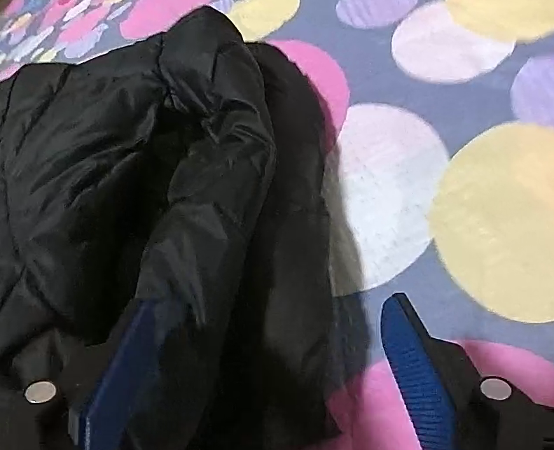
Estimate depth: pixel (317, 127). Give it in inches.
~8.9 inches
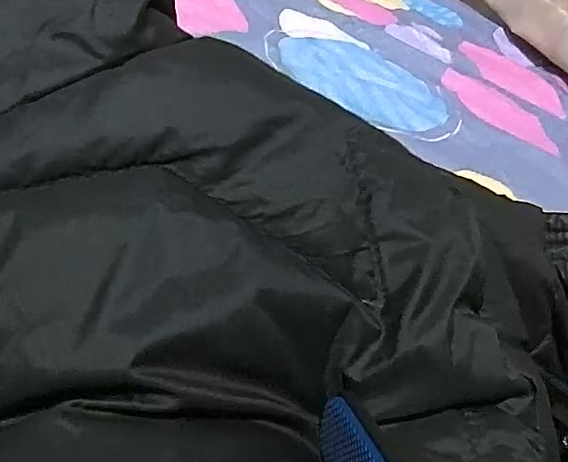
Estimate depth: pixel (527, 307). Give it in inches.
~7.5 inches
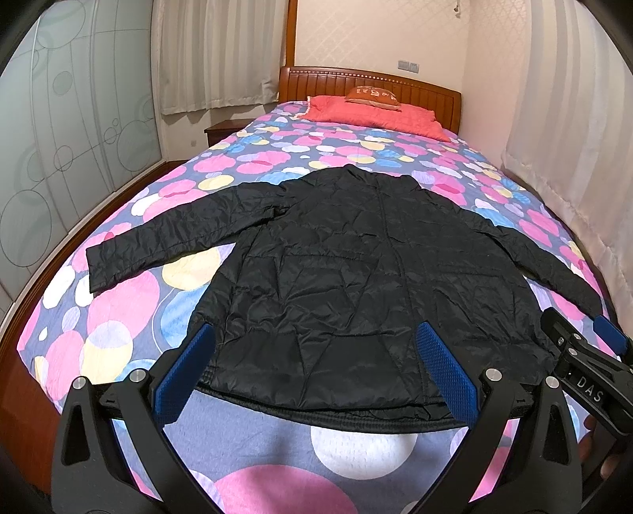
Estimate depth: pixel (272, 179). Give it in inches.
~24.3 inches
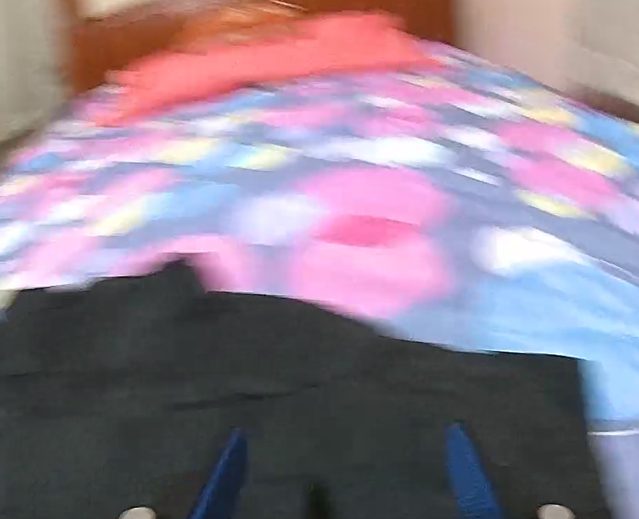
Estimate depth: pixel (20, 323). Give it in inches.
~10.6 inches
